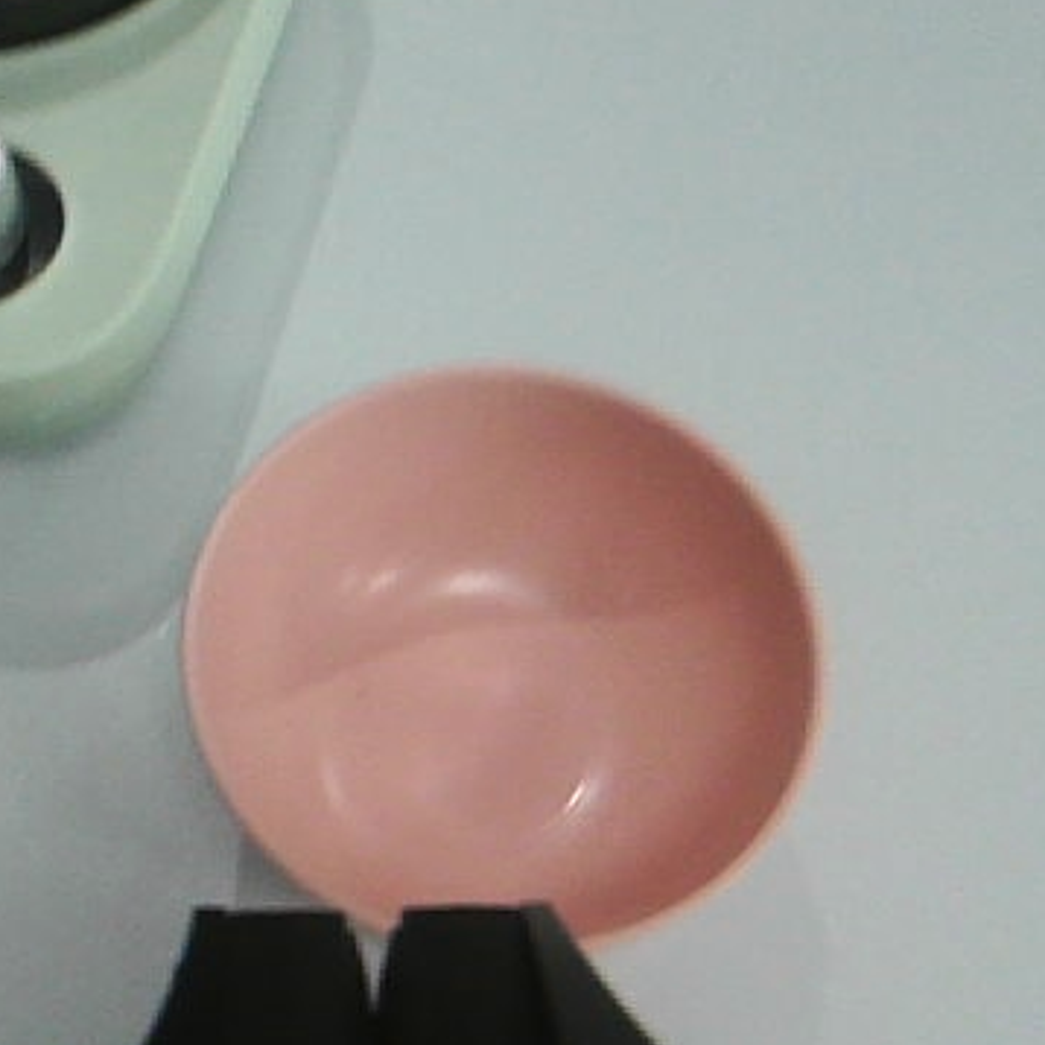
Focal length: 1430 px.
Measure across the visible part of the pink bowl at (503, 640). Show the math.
Actual size ≈ 13.2 cm
Edges: (184, 636), (817, 663)
Apparent size = √((817 − 184)² + (663 − 636)²) = 634 px
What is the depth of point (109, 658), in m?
0.362
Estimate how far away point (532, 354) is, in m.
0.409
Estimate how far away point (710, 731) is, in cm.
31.3
